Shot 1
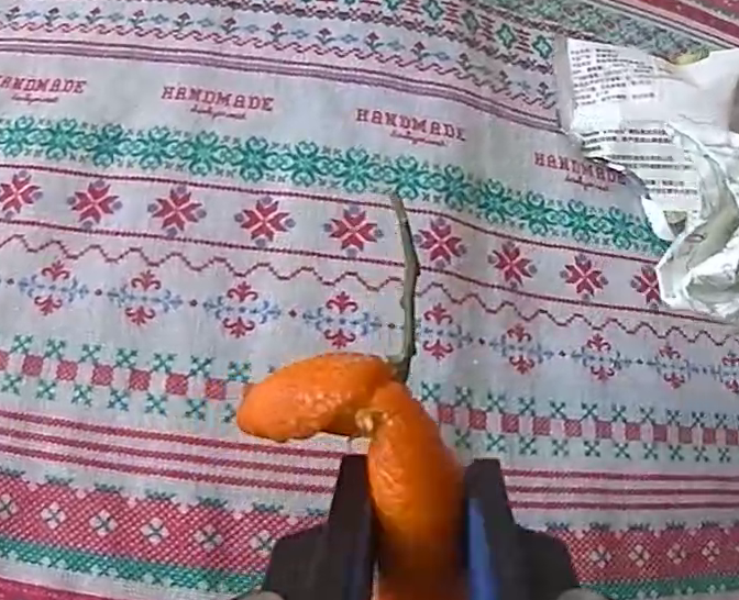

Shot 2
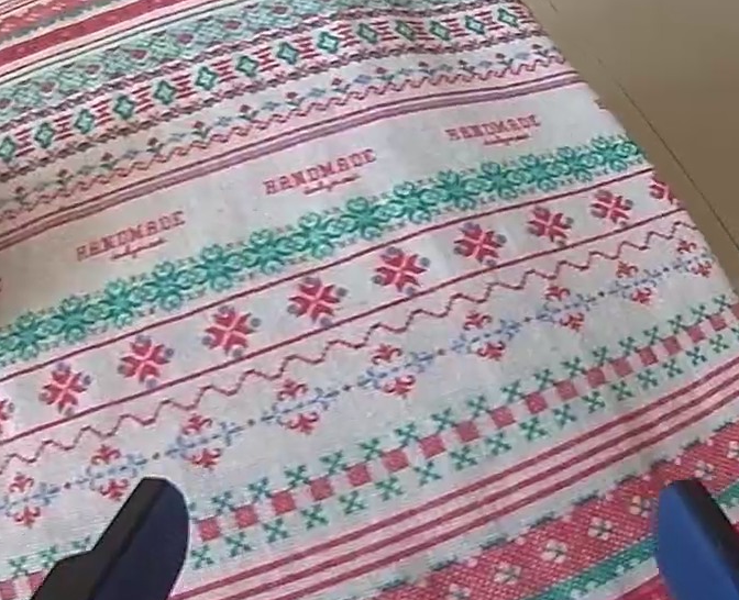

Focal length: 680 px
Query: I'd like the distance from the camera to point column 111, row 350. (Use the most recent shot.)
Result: 20.4 cm
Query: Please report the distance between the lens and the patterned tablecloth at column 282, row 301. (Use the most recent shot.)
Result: 21.2 cm
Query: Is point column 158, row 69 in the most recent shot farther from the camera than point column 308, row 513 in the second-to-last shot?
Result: yes
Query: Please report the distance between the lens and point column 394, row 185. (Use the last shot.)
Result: 23.4 cm
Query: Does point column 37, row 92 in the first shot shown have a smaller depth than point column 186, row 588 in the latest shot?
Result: no
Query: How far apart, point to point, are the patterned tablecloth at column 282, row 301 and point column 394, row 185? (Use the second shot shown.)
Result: 5.8 cm
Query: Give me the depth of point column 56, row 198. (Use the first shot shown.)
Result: 20.4 cm
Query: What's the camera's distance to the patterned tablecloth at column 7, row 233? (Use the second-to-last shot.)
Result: 19.5 cm
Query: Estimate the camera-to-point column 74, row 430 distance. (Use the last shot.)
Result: 19.0 cm
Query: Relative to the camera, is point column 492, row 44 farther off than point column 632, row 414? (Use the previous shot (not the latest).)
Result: yes
